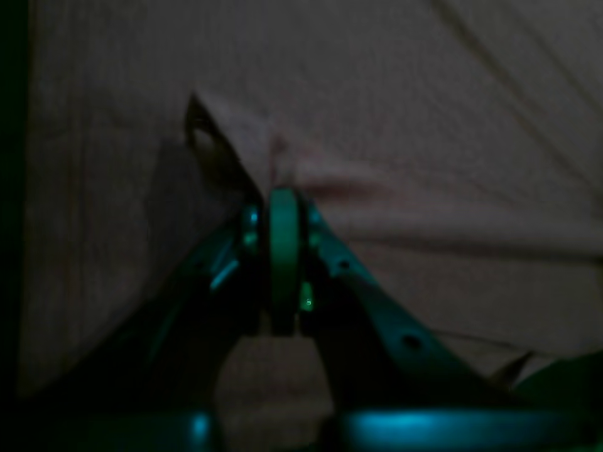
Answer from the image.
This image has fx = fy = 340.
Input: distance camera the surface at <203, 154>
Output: 16.2cm
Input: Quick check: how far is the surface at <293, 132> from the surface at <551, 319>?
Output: 21.6cm
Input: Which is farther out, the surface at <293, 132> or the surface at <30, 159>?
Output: the surface at <293, 132>
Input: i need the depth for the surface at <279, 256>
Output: 9.8cm
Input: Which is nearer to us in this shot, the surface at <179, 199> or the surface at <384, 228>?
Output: the surface at <179, 199>
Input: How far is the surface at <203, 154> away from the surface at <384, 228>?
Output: 10.3cm
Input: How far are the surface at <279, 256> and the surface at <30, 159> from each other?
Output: 11.8cm
